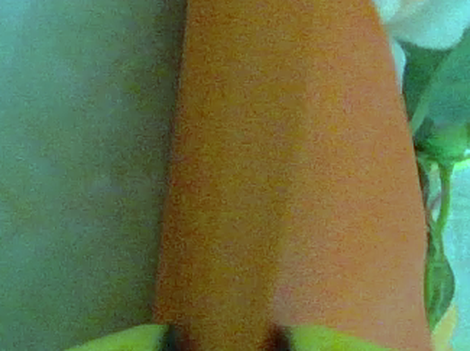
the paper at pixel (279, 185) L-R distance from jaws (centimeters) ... right: 0.9
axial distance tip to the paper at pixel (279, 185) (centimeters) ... 1.4
